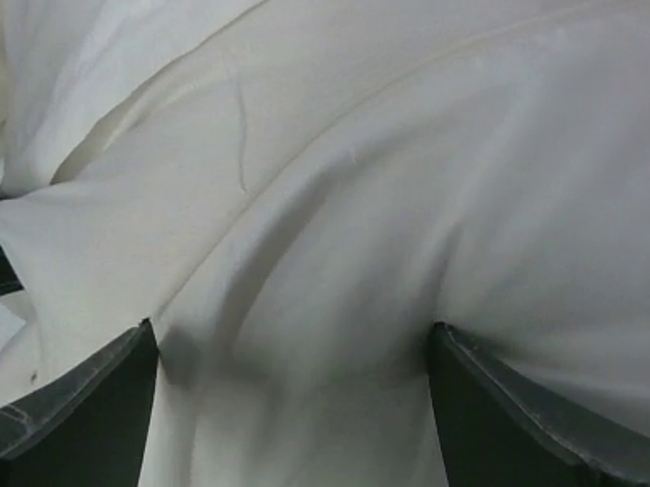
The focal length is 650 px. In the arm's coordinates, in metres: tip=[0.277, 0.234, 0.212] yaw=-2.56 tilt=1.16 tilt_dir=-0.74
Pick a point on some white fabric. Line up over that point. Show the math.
White fabric: at (497, 96)
Going straight down, the gripper lands at: (293, 344)
Offset right in the picture ≈ 0.051 m
Offset up in the picture ≈ 0.049 m
Picture right, in the arm's axes = (cos(yaw), sin(yaw)) = (cos(-2.56), sin(-2.56)) = (-0.836, -0.549)
Picture up, in the arm's axes = (-sin(yaw), cos(yaw)) = (0.549, -0.836)
Move = offset right · picture right + offset up · picture up = 0.051 · (-0.836, -0.549) + 0.049 · (0.549, -0.836) = (-0.016, -0.069) m
Goal = tip + move = (0.277, 0.234) + (-0.016, -0.069) = (0.261, 0.165) m
Distance to move = √((-0.016)² + (-0.069)²) = 0.071 m
Lined up already (within 0.02 m)? 0.071 ≥ 0.02, so no
